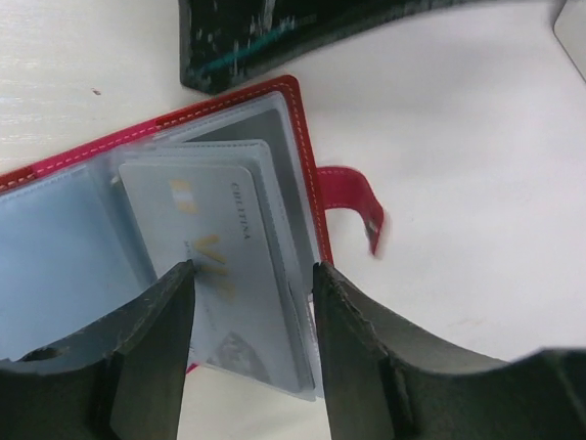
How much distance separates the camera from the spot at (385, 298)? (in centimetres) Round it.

24 cm

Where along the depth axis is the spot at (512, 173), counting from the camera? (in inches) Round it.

11 in

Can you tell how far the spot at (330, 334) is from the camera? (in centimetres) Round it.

11 cm

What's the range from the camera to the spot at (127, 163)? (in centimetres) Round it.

14 cm

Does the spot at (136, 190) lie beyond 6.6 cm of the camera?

Yes

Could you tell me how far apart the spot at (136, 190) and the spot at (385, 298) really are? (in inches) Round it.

6 in

